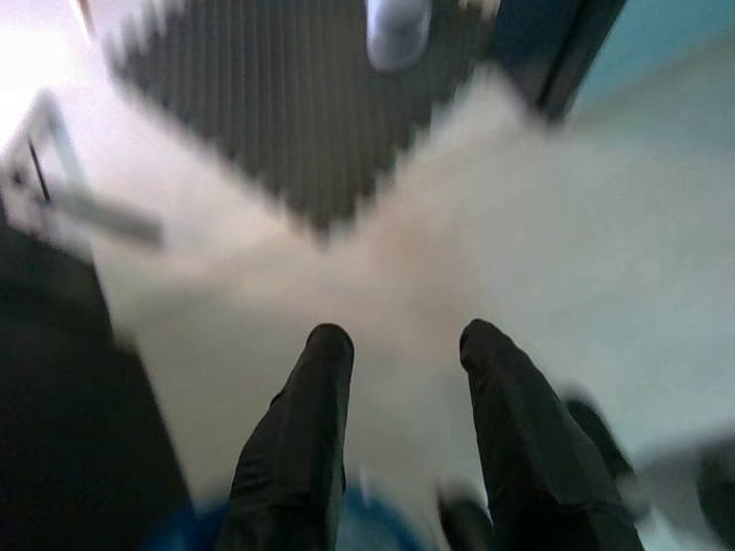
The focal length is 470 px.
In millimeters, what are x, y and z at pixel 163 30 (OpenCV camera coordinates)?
(-407, -478, 912)

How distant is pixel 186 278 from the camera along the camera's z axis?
0.775 meters

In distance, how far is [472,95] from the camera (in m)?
0.835

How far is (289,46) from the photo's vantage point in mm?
878

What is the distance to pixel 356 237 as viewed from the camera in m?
0.763

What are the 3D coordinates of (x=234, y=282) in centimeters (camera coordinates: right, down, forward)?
(-22.4, 1.5, 76.6)

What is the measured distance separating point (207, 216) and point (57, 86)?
0.435m

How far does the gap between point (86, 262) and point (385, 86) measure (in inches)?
23.41

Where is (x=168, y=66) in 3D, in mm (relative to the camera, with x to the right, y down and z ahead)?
(-386, -395, 884)

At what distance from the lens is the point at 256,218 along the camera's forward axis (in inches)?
31.11

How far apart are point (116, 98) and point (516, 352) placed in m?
1.009

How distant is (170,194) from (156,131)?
13.7cm

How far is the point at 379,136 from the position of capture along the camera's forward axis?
80.6cm

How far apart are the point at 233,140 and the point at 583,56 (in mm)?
568

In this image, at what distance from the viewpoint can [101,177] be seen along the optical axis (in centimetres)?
83.5

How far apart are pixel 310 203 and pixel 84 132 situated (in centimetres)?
46.7

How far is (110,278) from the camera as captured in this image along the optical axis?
0.779 meters

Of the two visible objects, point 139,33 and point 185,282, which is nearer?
point 185,282

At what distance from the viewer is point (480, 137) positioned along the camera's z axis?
0.807m

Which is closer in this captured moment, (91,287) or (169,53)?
(91,287)
